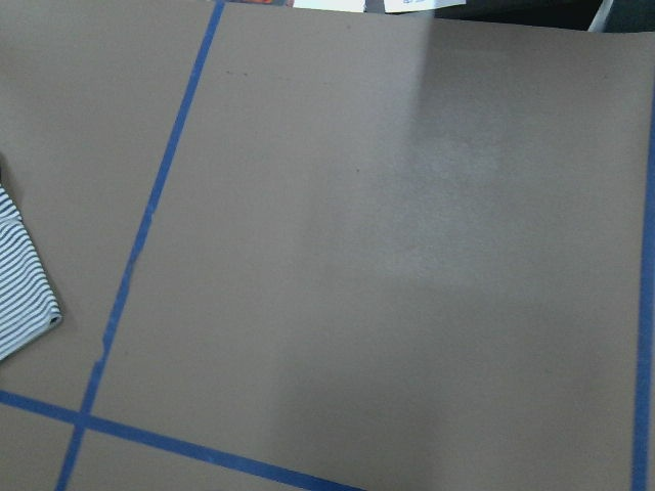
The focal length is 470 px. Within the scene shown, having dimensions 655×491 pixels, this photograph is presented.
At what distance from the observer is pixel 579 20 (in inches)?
16.59

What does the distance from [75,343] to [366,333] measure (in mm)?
243

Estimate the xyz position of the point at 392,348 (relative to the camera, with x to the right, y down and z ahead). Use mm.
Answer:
(48, 79, 356)

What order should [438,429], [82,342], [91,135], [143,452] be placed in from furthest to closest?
[91,135]
[82,342]
[143,452]
[438,429]

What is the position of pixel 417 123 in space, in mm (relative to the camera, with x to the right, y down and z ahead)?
(75, -103, 405)

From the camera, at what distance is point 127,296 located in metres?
0.399

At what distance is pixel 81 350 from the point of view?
0.391 metres

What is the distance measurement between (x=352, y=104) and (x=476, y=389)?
255 mm

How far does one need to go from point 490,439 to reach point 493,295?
0.102 metres

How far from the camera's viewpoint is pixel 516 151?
385mm

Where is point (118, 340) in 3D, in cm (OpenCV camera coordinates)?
(-17.3, 7.9, 38.9)

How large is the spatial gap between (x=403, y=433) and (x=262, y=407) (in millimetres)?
106

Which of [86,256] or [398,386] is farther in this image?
[86,256]

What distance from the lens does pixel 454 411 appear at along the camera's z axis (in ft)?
1.108

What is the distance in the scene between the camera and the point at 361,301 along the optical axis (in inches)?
14.54

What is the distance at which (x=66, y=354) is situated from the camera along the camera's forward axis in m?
0.392

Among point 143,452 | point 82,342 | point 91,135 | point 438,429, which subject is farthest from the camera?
point 91,135

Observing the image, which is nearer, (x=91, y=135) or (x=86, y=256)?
(x=86, y=256)

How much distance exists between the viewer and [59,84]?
472 mm

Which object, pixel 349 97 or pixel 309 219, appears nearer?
pixel 309 219

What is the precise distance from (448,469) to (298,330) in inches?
5.70

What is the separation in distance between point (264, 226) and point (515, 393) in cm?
23.1

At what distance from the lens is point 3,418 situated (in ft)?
1.259
